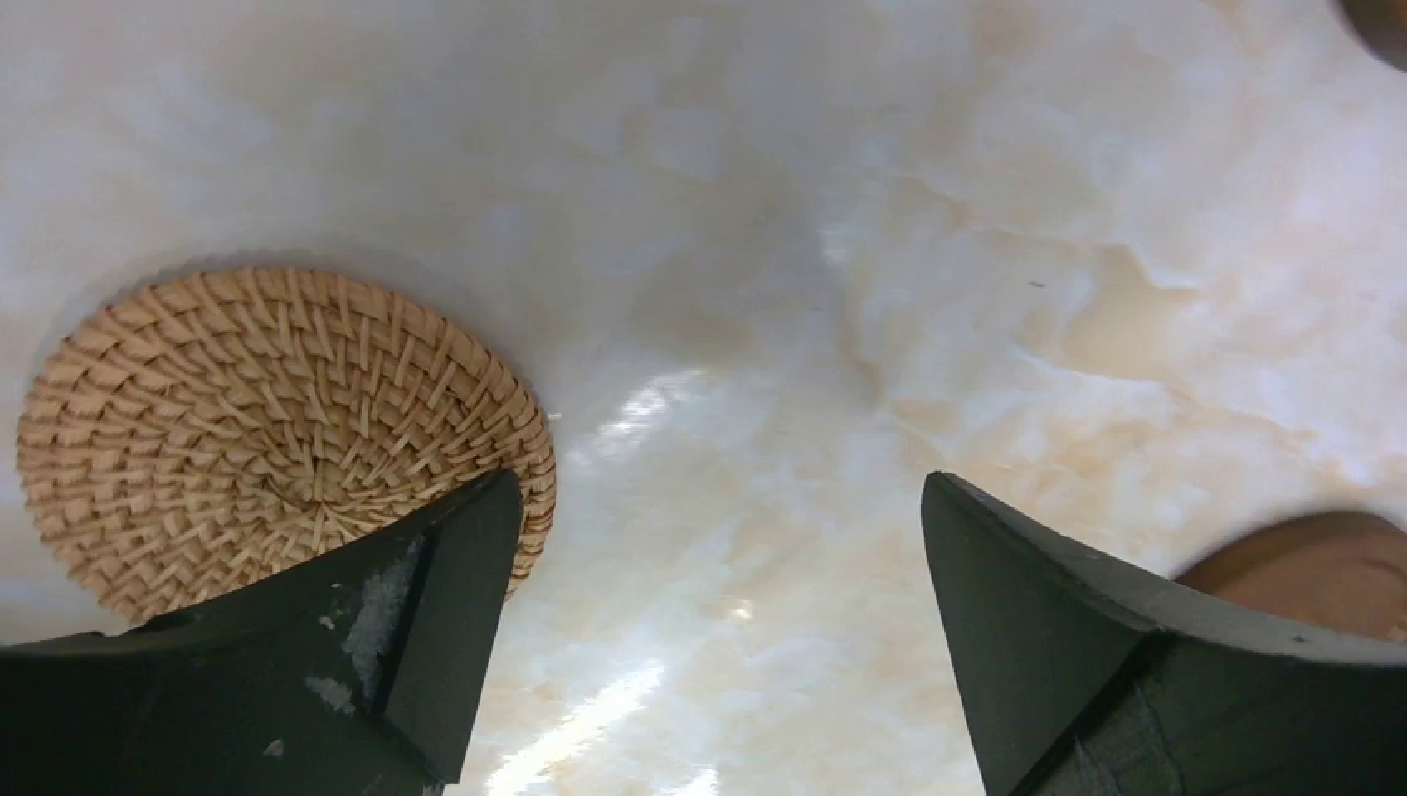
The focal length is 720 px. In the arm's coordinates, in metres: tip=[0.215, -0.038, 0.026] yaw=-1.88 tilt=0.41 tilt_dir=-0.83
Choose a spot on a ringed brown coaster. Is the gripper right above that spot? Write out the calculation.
Ringed brown coaster: pixel (266, 405)
Spot straight below the gripper: (700, 450)
Error right in the picture ≈ -0.084 m
Error up in the picture ≈ 0.024 m
Picture right, in the arm's axes = (cos(yaw), sin(yaw)) = (cos(-1.88), sin(-1.88)) = (-0.304, -0.953)
Picture up, in the arm's axes = (-sin(yaw), cos(yaw)) = (0.953, -0.304)
Move = error right × picture right + error up × picture up = -0.084 × (-0.304, -0.953) + 0.024 × (0.953, -0.304) = (0.048, 0.073) m
Goal = tip + move = (0.215, -0.038) + (0.048, 0.073) = (0.263, 0.035) m
Length of the move = √(0.048² + 0.073²) = 0.087 m
Lined up (within 0.02 m)? 0.087 ≥ 0.02, so no
